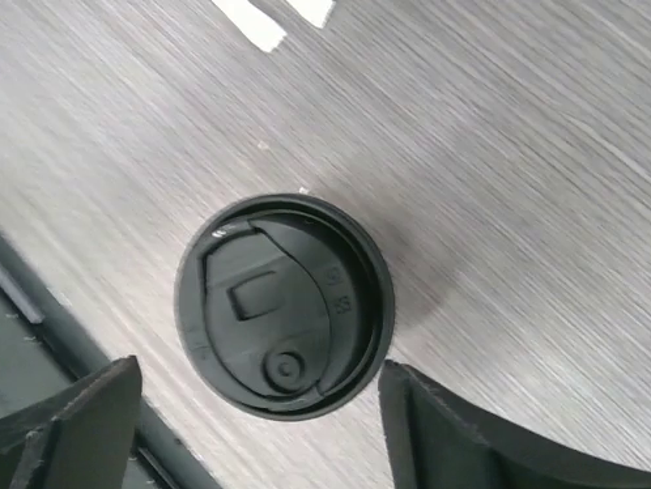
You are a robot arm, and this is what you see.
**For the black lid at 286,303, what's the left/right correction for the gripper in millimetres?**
9 mm right

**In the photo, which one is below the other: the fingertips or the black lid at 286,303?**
The fingertips

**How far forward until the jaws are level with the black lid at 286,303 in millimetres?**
Around 38 mm

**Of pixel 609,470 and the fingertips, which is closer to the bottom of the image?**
Pixel 609,470

